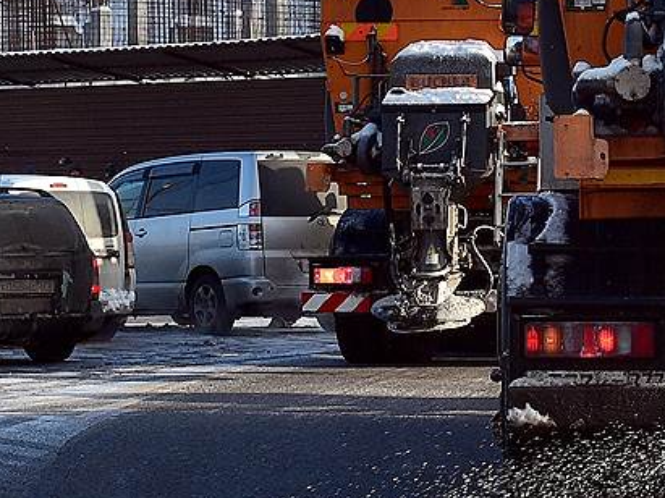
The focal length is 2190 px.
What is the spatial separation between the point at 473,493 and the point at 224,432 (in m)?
2.96

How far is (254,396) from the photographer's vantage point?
545 inches

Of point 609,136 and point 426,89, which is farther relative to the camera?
point 426,89

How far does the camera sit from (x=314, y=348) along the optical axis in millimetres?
18951

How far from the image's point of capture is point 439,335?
17066 millimetres

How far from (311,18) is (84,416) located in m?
25.4

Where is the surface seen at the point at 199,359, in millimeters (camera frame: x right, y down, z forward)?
(-1057, 886, 17676)

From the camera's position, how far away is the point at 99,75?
3454 centimetres

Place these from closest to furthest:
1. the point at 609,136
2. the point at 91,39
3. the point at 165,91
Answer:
1. the point at 609,136
2. the point at 165,91
3. the point at 91,39

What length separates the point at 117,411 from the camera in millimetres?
12942

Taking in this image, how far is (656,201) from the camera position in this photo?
8.05 metres

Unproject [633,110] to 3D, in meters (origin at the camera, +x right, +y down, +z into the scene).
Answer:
(1.05, -0.48, 7.61)

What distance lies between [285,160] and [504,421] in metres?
12.4

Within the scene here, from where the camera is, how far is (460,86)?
16098mm

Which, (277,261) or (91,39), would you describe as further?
(91,39)

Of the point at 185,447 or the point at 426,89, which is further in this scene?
the point at 426,89

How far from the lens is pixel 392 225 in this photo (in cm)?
1605

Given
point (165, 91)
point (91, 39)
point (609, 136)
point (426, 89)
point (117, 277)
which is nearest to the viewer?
point (609, 136)

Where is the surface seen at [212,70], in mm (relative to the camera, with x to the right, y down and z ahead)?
(-1807, -2706, 33332)

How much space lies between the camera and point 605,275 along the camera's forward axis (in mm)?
7941

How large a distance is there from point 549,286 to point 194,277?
1312 cm

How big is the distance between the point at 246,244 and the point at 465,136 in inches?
204

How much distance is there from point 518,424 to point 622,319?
52cm
